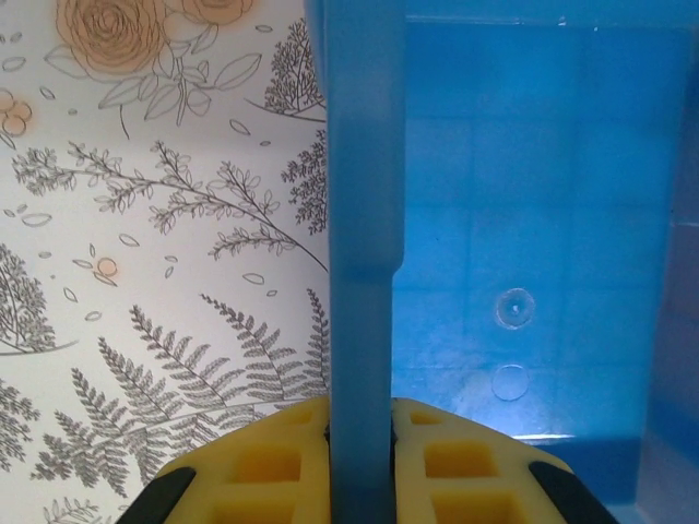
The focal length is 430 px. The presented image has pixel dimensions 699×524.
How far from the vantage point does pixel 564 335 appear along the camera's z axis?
0.17 meters

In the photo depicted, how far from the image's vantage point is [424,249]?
168 mm

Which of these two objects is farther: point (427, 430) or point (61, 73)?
point (61, 73)

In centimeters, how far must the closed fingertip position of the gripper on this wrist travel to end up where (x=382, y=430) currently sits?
2.8

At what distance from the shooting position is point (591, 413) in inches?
7.17

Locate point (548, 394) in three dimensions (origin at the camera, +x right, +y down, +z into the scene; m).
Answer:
(0.083, 0.056, 0.180)

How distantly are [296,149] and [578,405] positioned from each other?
0.16 metres

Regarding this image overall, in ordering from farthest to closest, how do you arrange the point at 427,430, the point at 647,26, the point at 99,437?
the point at 99,437, the point at 647,26, the point at 427,430

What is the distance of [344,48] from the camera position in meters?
0.06

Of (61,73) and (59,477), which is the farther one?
(59,477)

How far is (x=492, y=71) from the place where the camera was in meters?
0.16

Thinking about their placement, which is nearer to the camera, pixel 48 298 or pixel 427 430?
pixel 427 430

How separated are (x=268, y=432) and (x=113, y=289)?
13.0 centimetres

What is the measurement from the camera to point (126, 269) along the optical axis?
0.17 m

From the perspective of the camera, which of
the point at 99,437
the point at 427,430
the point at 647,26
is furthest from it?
the point at 99,437

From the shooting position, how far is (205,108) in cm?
16.2

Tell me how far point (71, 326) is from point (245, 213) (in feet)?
0.28

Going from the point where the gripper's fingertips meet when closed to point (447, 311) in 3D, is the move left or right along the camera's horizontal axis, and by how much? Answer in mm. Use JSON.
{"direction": "right", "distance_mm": 36}

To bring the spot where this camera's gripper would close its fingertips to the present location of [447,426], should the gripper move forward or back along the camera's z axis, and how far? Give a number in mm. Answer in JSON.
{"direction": "back", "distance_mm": 19}

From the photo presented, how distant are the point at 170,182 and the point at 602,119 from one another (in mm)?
169

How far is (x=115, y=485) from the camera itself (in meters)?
0.18

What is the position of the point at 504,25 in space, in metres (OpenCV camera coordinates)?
(0.055, -0.086, 0.154)

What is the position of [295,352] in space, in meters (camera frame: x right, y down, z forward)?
(-0.024, 0.038, 0.179)

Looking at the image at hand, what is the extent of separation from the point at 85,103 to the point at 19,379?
11.7 centimetres

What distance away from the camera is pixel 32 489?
0.18 m

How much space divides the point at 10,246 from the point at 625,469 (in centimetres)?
27.7

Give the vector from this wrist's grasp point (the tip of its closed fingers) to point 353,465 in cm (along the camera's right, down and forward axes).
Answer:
(-0.2, -0.2, -2.6)
